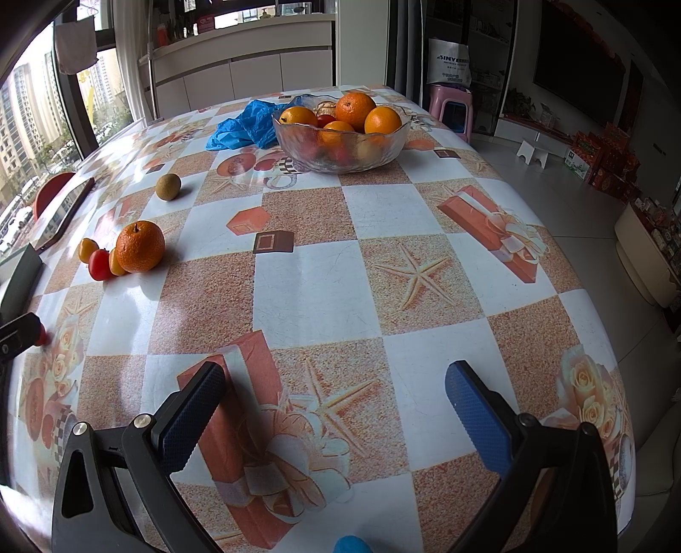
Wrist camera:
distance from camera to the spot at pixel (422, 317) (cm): 13
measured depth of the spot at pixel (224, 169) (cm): 23
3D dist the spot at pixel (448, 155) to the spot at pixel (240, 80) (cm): 147
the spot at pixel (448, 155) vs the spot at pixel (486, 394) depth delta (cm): 15
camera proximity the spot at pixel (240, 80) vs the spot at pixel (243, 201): spot at pixel (243, 201)
